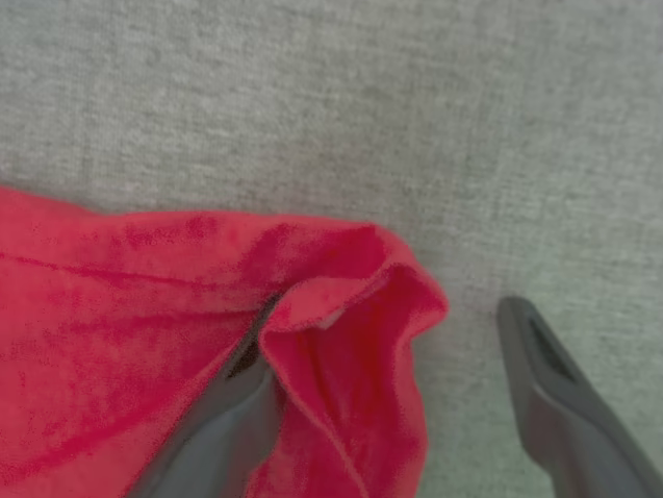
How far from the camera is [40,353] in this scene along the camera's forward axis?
9.6 cm

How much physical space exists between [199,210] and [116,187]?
15 millimetres

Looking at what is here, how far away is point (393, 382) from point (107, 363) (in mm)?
53

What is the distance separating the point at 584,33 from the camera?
3.87 inches

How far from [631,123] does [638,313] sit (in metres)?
0.040

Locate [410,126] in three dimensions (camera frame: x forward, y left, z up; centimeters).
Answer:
(9.7, -1.5, 2.3)

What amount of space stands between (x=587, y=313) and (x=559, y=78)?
0.048m

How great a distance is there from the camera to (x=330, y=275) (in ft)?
0.310

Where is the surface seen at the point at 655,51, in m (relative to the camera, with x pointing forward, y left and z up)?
(0.099, -0.066, 0.041)

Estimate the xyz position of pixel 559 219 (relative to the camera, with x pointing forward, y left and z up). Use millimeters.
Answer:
(100, -46, 6)

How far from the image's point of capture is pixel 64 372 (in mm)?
97

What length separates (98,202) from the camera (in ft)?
0.311

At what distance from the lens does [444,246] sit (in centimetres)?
9.9

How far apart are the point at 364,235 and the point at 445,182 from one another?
1.9 cm

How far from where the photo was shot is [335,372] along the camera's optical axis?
0.097 m

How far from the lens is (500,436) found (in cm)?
10.3

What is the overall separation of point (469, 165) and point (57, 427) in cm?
9.2

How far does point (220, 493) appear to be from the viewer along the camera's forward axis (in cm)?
7.0
